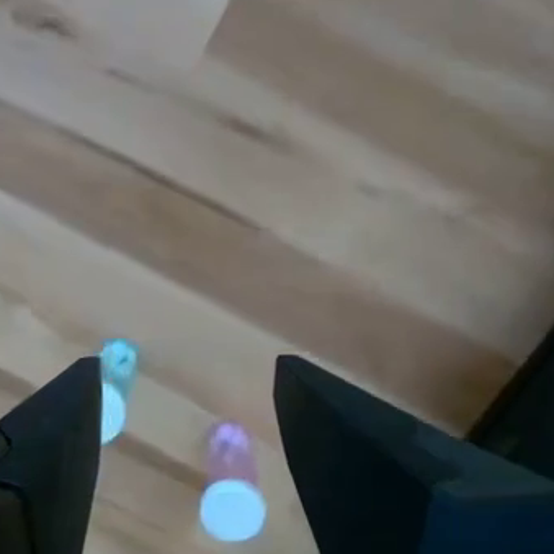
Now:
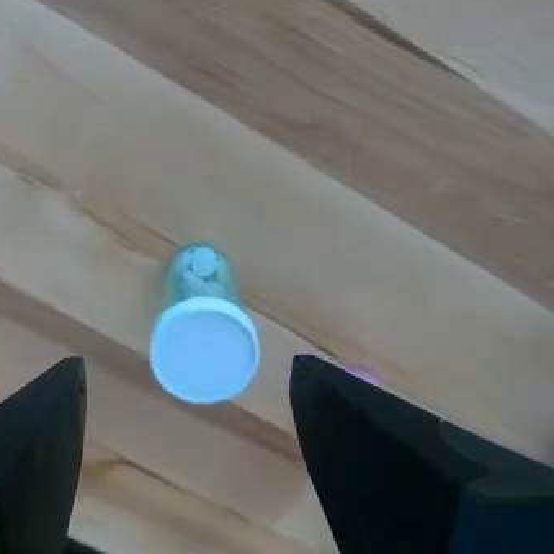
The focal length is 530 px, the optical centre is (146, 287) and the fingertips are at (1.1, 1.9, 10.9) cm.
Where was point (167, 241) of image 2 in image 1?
[97, 336]
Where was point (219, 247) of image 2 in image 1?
[132, 341]
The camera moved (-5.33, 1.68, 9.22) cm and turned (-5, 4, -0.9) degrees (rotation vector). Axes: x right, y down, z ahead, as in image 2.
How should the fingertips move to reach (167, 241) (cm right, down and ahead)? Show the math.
In image 1: (97, 336)
Lens distortion: small
Corrected for the turn = (97, 336) rotated by (5, -4, 0.9) degrees = (59, 289)
Parallax in x = 59 - 167 = -108 px
Pixels from centre = 59 - 146 = -87 px
Depth = (focal length * move right - pixels from centre * move ahead) / parallax = (530 * (-5.33) - (-87) * 9.22) / (-108) = (-2824.9 - (-802.14)) / (-108) = -2022.76 / (-108) = 18.7 cm
Right of the camera = (x - centre x) * depth / focal length = (167 - 146) * 18.7 / 530 = 0.7 cm
Down from the camera = (y - centre y) * depth / focal length = (241 - 287) * 18.7 / 530 = -1.6 cm
From the fingertips = (right, down, depth) - fingertips = (0.7, -1.6, 18.7) - (1.1, 1.9, 10.9) = (-0.4, -3.5, 7.8) cm
Between the fingers? no
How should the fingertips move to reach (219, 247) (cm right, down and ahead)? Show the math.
In image 1: (132, 341)
Lens distortion: small
Corrected for the turn = (132, 341) rotated by (5, -4, 0.9) degrees = (95, 294)
Parallax in x = 95 - 219 = -124 px
Pixels from centre = 95 - 146 = -51 px
Depth = (focal length * move right - pixels from centre * move ahead) / parallax = (530 * (-5.33) - (-51) * 9.22) / (-124) = (-2824.9 - (-470.22)) / (-124) = -2354.68 / (-124) = 19.0 cm
Right of the camera = (x - centre x) * depth / focal length = (219 - 146) * 19.0 / 530 = 2.6 cm
Down from the camera = (y - centre y) * depth / focal length = (247 - 287) * 19.0 / 530 = -1.4 cm
From the fingertips = (right, down, depth) - fingertips = (2.6, -1.4, 19.0) - (1.1, 1.9, 10.9) = (1.5, -3.3, 8.1) cm
Between the fingers? no
